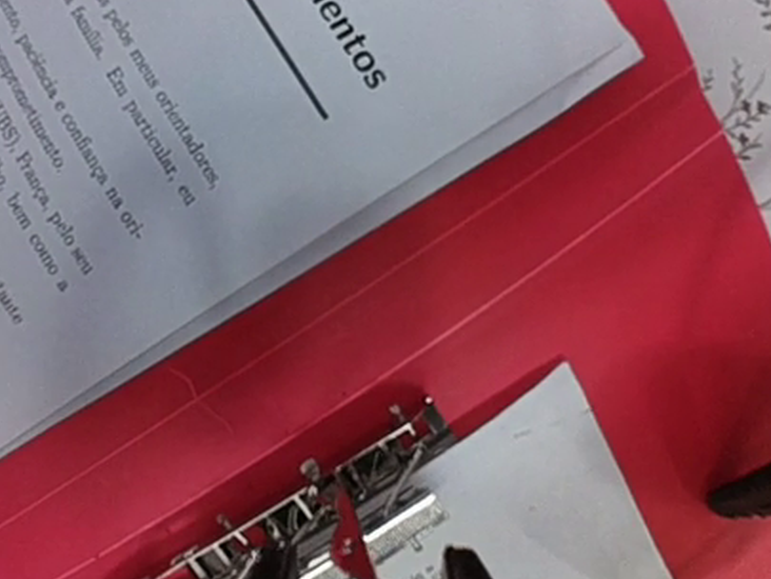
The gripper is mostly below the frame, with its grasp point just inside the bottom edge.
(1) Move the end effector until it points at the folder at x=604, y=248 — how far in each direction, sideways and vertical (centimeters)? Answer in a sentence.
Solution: The gripper is lined up with the folder at x=604, y=248 once it moves 5.9 centimeters right and 1.9 centimeters up.
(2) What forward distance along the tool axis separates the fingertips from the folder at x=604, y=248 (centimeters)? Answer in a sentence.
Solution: Depth-wise, along the approach, the folder at x=604, y=248 lies in front of the fingers by 7.8 centimeters.
